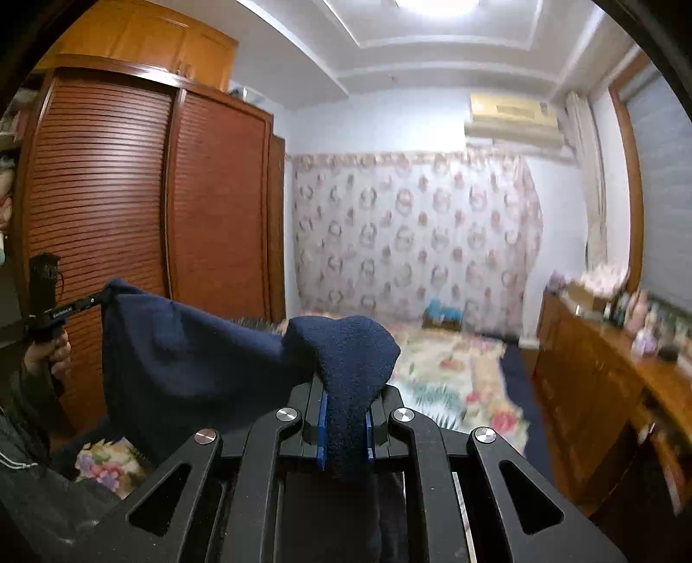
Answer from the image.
> Work out whether the surface at (x=523, y=370) or the surface at (x=275, y=211) is the more distant one.
the surface at (x=275, y=211)
> Work out whether the surface at (x=153, y=148) or the surface at (x=368, y=149) is the more distant one.
the surface at (x=368, y=149)
> Work out whether the surface at (x=470, y=318) or the surface at (x=240, y=142) is the more distant one.
the surface at (x=470, y=318)
> Give the 3D distance separating the surface at (x=153, y=148) and the surface at (x=275, y=211). Report lengths in meters.
0.96 m
> Calculate the distance from the surface at (x=368, y=149) to the surface at (x=240, y=142). Report lengths in meters.
1.30 m
